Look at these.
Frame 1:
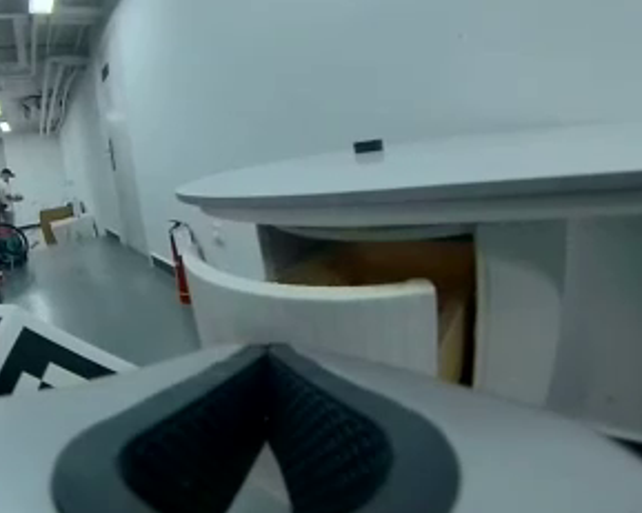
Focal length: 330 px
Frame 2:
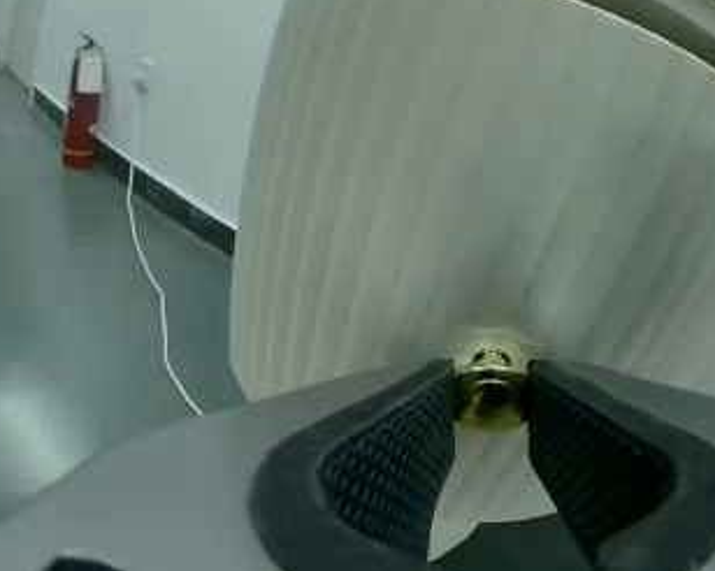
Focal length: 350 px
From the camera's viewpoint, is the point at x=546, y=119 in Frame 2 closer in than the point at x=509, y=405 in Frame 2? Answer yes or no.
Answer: yes
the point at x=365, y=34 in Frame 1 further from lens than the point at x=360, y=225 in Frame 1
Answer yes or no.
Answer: yes
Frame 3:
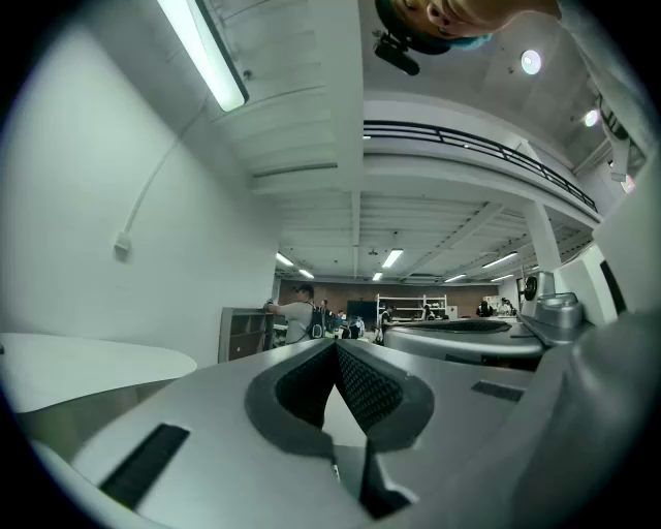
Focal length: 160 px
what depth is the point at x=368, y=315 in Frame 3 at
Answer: 476.5 cm
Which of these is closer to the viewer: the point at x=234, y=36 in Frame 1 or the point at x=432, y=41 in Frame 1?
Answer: the point at x=432, y=41 in Frame 1
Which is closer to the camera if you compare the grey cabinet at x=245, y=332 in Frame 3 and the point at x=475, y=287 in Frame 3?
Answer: the grey cabinet at x=245, y=332 in Frame 3
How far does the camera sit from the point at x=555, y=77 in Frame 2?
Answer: 6.9 cm
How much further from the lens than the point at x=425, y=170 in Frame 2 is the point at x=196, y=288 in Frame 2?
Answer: 91.5 cm
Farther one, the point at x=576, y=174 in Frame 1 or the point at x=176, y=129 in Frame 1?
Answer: the point at x=176, y=129 in Frame 1
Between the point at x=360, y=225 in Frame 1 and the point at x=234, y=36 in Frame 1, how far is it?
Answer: 122.5 cm
